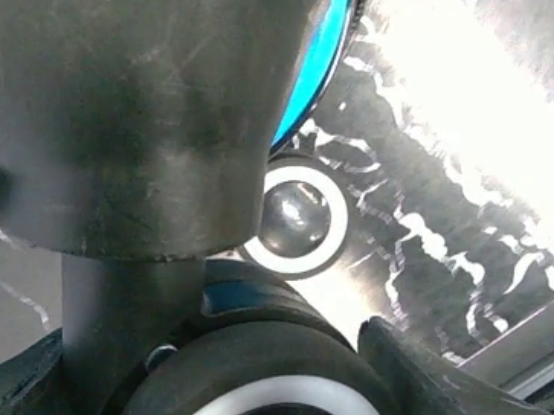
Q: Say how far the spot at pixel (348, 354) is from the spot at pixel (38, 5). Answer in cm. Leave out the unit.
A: 7.1
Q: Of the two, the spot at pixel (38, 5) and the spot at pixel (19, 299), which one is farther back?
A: spot at pixel (19, 299)
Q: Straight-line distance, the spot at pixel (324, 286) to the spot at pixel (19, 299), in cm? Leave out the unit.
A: 16.7
